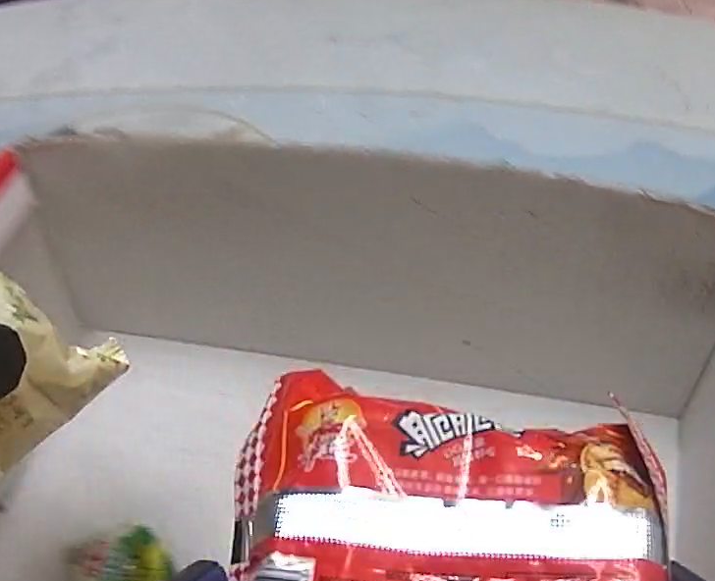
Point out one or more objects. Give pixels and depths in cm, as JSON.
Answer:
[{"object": "red snack bag", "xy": [456, 577], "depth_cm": 11.0}]

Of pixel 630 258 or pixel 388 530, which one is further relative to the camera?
pixel 630 258

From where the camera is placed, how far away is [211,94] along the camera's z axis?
1.550ft

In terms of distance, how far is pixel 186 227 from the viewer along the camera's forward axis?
27.5cm

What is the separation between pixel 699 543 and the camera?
0.720ft

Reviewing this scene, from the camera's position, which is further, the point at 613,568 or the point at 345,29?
the point at 345,29

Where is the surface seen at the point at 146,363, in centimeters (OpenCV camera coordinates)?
(-9.4, 3.0, 31.8)

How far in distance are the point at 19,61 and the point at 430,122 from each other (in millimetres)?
359

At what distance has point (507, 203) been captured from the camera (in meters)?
0.234

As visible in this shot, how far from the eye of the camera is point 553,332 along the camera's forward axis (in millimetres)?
267

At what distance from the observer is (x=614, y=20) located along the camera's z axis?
533 millimetres

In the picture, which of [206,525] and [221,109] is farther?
[221,109]

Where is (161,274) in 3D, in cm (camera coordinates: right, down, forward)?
(-8.1, -0.8, 29.6)

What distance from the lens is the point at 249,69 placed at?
1.613ft

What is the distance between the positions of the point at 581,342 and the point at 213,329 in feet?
0.503

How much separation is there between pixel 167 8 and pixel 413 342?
0.434 m

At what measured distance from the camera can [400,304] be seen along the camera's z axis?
27.7 centimetres

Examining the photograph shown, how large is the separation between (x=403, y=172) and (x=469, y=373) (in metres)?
0.096
